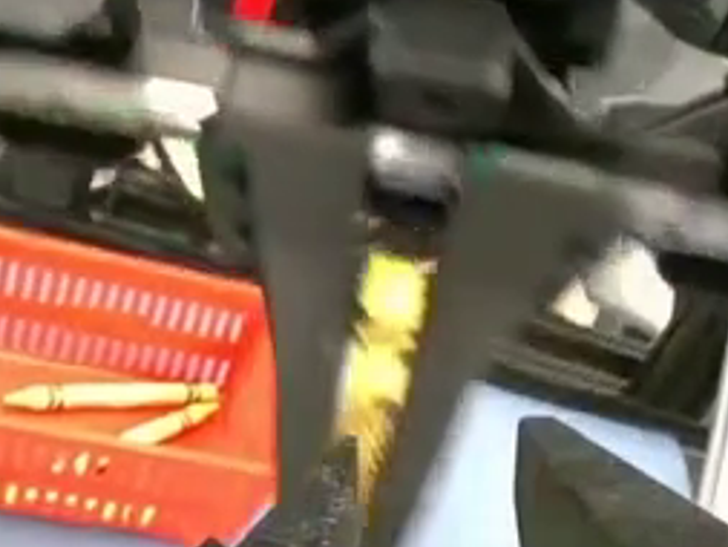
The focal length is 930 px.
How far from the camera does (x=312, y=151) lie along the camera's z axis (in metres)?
0.154

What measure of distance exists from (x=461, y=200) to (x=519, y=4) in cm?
3.8

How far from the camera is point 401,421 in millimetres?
154

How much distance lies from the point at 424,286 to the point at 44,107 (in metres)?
0.078

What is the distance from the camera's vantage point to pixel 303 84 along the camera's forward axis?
0.162 m

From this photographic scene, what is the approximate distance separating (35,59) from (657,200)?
0.373ft

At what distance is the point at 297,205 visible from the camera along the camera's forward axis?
6.13 inches

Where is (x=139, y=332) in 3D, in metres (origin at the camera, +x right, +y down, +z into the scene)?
(-0.099, 0.026, 0.405)

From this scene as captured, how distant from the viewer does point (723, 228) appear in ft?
0.568

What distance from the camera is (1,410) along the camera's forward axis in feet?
1.216

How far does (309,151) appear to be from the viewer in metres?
0.154

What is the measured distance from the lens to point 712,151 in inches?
6.68

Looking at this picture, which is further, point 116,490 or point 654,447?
point 654,447

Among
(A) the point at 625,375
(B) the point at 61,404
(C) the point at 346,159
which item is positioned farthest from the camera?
(A) the point at 625,375

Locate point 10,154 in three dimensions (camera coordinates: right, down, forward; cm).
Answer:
(-19.3, -6.5, 50.2)

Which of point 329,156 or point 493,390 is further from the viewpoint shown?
point 493,390

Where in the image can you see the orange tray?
(70,407)

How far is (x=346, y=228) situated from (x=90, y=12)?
0.055 metres
